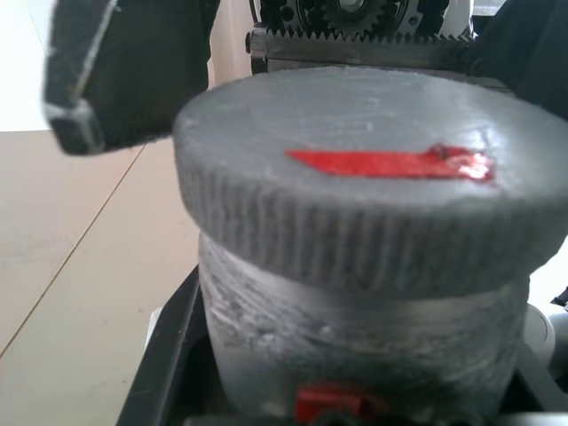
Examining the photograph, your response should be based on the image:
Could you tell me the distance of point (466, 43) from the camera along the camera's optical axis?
0.091m

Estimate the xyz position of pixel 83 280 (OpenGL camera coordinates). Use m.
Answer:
(-0.194, -0.065, -0.336)

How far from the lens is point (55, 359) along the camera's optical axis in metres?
0.265

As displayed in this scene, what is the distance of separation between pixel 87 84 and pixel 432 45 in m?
0.093

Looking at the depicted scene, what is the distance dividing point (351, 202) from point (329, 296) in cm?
1.6

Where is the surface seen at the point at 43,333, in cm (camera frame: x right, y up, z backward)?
(-20.0, -9.9, -28.6)

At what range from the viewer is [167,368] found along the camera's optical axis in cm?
6.1

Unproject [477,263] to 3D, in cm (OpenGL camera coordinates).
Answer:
(2.7, -0.7, -4.8)

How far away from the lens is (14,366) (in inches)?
10.29

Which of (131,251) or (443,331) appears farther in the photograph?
(131,251)

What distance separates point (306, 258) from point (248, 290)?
1.4 centimetres

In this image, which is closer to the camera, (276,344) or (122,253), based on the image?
(276,344)

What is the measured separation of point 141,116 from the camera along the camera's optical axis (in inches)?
2.29

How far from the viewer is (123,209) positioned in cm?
44.0

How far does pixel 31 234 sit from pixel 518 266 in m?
0.477

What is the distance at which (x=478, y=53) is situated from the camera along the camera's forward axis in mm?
88

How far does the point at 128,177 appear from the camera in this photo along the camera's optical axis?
0.507 metres

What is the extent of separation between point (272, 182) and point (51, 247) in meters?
0.418

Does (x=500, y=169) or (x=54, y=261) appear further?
(x=54, y=261)

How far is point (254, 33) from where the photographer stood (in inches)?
4.03

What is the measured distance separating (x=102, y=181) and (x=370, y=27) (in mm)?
492
